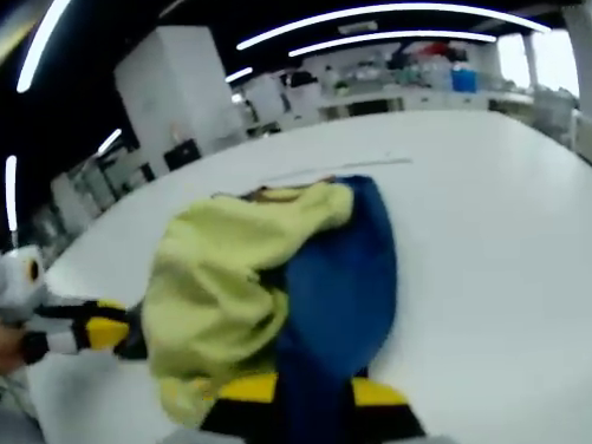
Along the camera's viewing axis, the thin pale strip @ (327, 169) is 417 millimetres out.
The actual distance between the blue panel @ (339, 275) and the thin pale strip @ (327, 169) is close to 282 millimetres.
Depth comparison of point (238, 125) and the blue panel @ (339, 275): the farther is point (238, 125).
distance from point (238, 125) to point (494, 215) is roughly 2726 millimetres
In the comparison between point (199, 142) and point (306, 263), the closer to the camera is point (306, 263).
